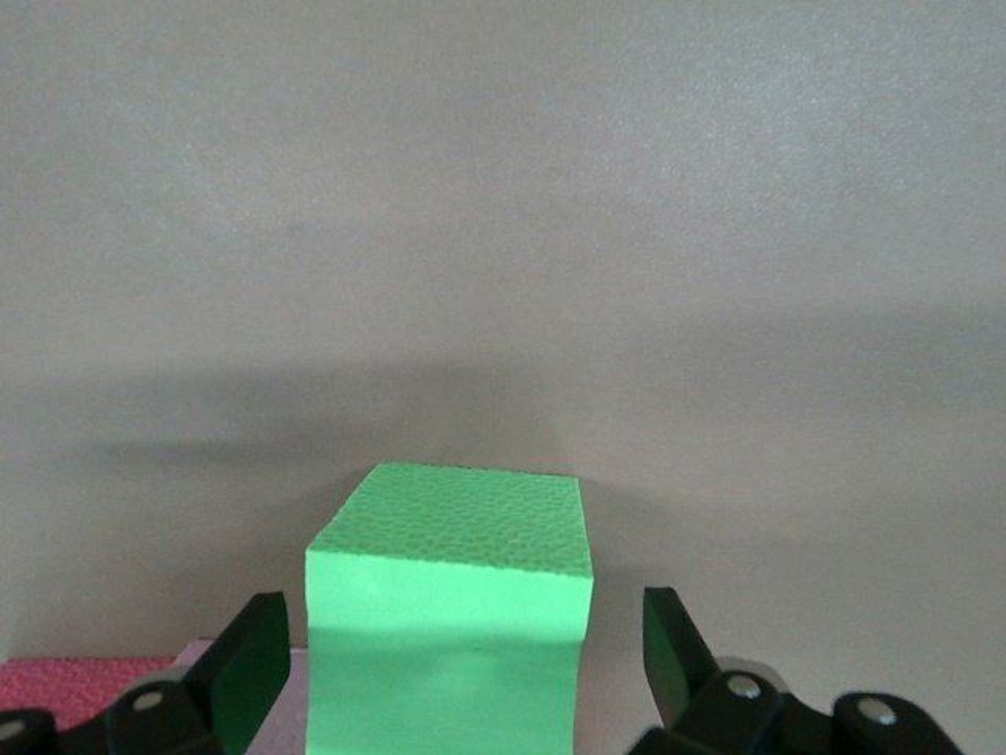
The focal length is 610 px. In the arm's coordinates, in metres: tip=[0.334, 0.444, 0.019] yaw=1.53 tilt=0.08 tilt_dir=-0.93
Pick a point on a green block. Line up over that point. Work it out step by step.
Green block: at (448, 604)
Where the gripper would land: (466, 601)
Offset right in the picture ≈ 0.001 m
Offset up in the picture ≈ 0.024 m
Picture right, in the arm's axes = (cos(yaw), sin(yaw)) = (cos(1.53), sin(1.53)) = (0.041, 0.999)
Picture up, in the arm's axes = (-sin(yaw), cos(yaw)) = (-0.999, 0.041)
Move = offset right · picture right + offset up · picture up = 0.001 · (0.041, 0.999) + 0.024 · (-0.999, 0.041) = (-0.024, 0.002) m
Target = tip + move = (0.334, 0.444) + (-0.024, 0.002) = (0.310, 0.446) m
Length of the move = √((-0.024)² + 0.002²) = 0.024 m
Lined up to begin with (within 0.02 m)? 0.024 ≥ 0.02, so no
